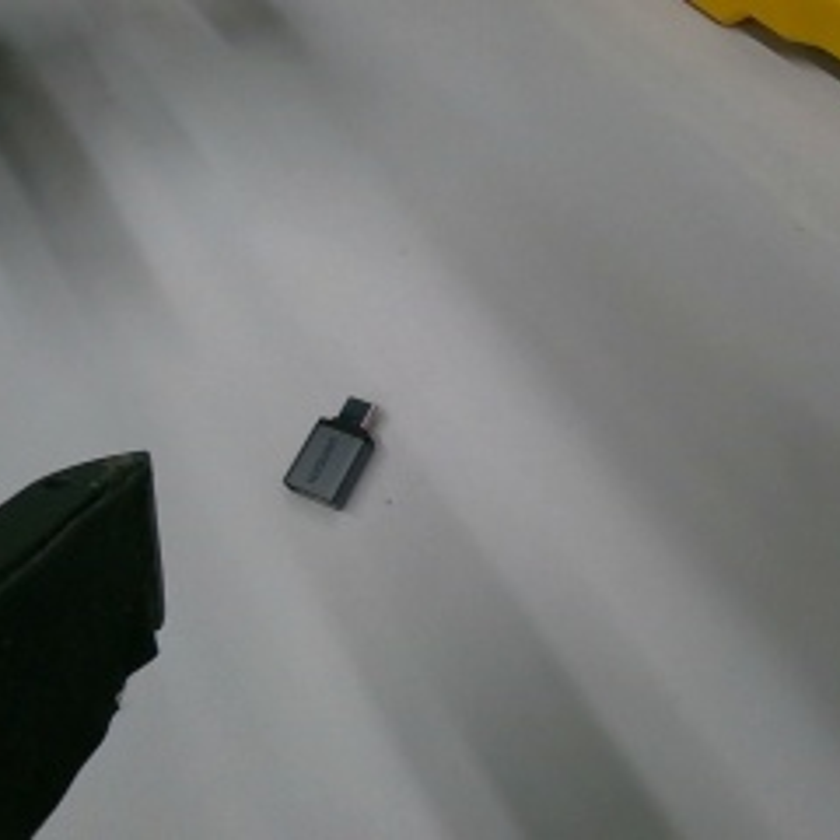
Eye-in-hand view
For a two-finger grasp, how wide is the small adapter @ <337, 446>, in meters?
0.015 m
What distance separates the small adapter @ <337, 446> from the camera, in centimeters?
17.7 cm
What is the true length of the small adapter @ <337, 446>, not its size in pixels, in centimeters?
2.7 cm
